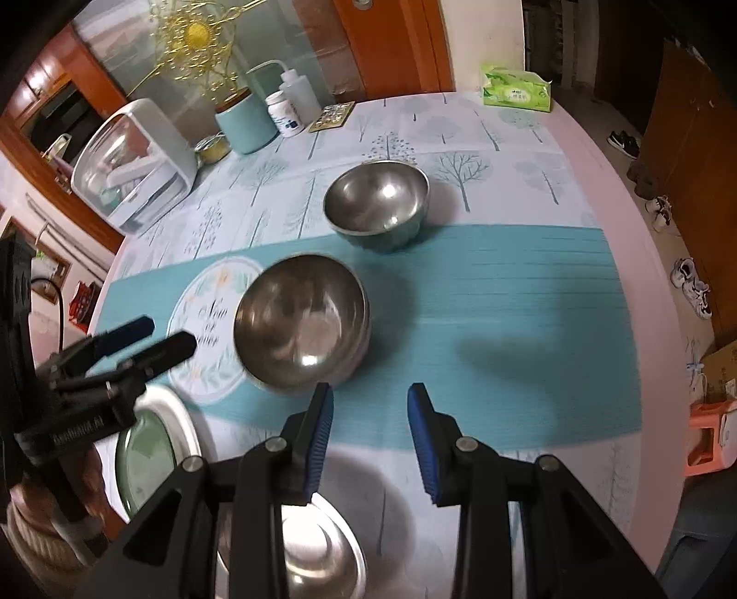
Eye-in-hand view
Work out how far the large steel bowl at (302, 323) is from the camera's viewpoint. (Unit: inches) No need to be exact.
10 inches.

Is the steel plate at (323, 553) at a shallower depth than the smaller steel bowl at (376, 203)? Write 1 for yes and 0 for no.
1

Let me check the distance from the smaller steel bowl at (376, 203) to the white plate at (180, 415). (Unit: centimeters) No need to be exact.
33 centimeters.

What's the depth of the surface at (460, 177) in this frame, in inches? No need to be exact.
12 inches.

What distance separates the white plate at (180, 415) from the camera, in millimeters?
264 millimeters.

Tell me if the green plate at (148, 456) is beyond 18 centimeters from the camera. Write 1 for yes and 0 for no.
1

